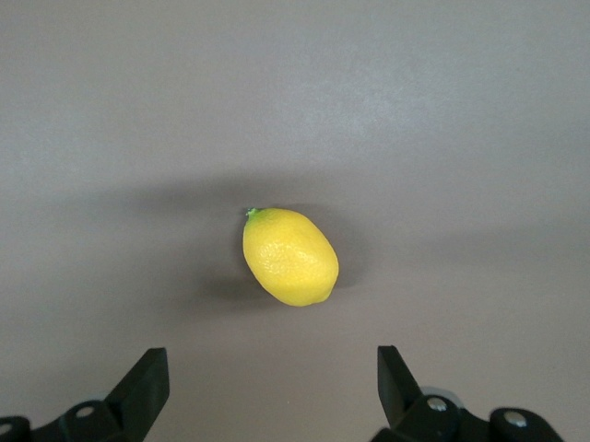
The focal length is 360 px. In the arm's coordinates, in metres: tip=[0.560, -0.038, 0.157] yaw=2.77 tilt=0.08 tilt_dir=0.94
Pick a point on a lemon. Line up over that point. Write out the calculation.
Lemon: pixel (289, 255)
Where the gripper would land: (284, 271)
Gap right in the picture: about 0.004 m
Gap up in the picture: about 0.012 m
Picture right, in the arm's axes = (cos(yaw), sin(yaw)) = (cos(2.77), sin(2.77)) = (-0.932, 0.363)
Picture up, in the arm's axes = (-sin(yaw), cos(yaw)) = (-0.363, -0.932)
Move = gap right * picture right + gap up * picture up = 0.004 * (-0.932, 0.363) + 0.012 * (-0.363, -0.932) = (-0.008, -0.010) m
Target = tip + move = (0.560, -0.038) + (-0.008, -0.010) = (0.552, -0.048) m
Distance to move = sqrt((-0.008)^2 + (-0.010)^2) = 0.013 m
Lined up before the move (within 0.02 m)? 0.013 < 0.02, so yes
